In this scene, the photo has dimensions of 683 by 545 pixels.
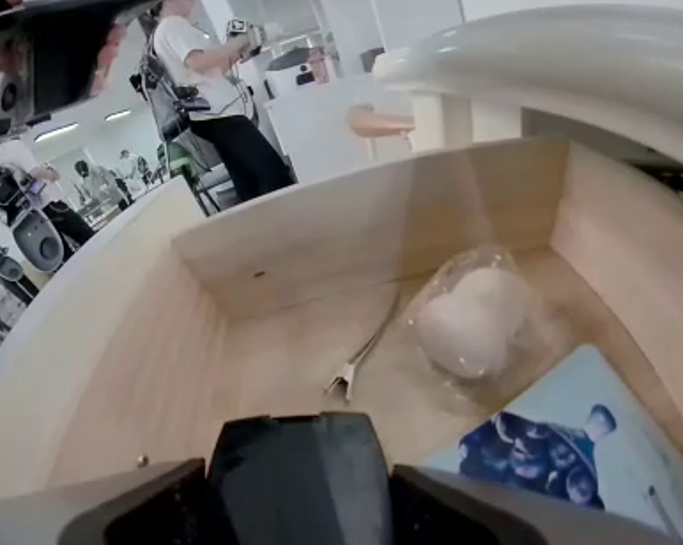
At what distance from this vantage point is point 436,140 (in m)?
0.237

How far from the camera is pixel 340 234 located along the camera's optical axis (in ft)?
0.522

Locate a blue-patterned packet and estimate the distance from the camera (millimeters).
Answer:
(540, 450), 82 millimeters

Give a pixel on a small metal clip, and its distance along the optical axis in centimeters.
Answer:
(349, 370), 13.4 centimeters

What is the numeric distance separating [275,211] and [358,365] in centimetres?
9.7

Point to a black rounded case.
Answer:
(294, 501)

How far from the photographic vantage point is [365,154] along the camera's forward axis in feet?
2.779

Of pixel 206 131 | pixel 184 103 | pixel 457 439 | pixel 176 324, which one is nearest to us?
pixel 457 439

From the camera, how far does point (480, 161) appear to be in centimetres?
14.5

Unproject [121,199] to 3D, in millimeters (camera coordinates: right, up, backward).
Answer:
(-2587, 1037, -2650)

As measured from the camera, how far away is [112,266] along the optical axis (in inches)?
3.88

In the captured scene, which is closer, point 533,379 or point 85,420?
point 85,420

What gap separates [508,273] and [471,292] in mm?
28

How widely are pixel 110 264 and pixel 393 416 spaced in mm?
152

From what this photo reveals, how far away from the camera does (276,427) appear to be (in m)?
0.097

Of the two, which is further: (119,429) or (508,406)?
(508,406)

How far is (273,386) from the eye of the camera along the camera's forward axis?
0.455 feet

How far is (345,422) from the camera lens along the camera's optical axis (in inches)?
4.07

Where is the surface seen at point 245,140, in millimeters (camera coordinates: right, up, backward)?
(-456, 676, -1270)

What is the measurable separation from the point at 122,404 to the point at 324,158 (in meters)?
0.868

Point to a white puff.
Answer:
(469, 321)
